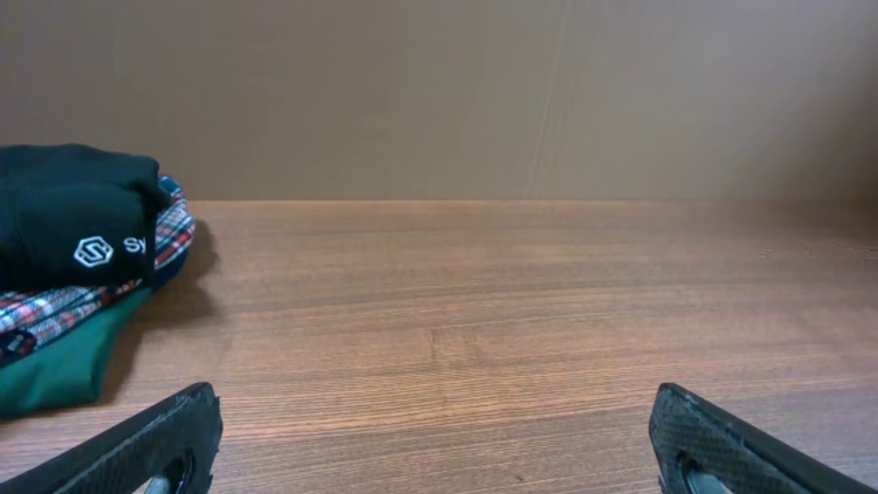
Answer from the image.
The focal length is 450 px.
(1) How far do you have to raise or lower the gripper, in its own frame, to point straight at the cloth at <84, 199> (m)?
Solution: down by 0.043 m
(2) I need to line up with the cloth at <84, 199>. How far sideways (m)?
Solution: left by 0.274 m
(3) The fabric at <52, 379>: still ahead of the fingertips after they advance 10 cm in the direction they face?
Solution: yes
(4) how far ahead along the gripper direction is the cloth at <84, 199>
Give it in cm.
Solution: about 24.9 cm
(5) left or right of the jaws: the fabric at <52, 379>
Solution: left
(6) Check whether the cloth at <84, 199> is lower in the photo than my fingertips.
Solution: no
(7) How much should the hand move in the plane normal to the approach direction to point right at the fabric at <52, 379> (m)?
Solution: left by 0.245 m / down by 0.125 m
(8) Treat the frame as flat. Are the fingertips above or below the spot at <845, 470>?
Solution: above
